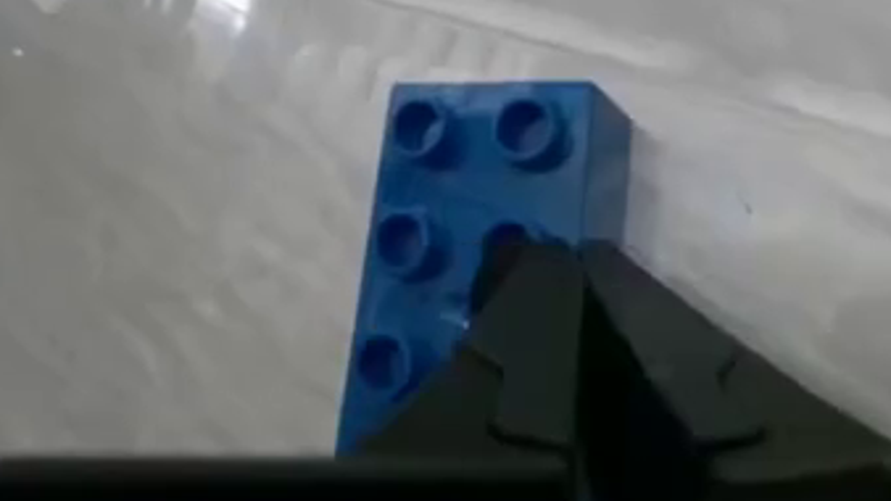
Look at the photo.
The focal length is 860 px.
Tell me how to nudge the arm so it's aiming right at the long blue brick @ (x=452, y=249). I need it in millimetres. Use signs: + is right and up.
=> [-17, 3]
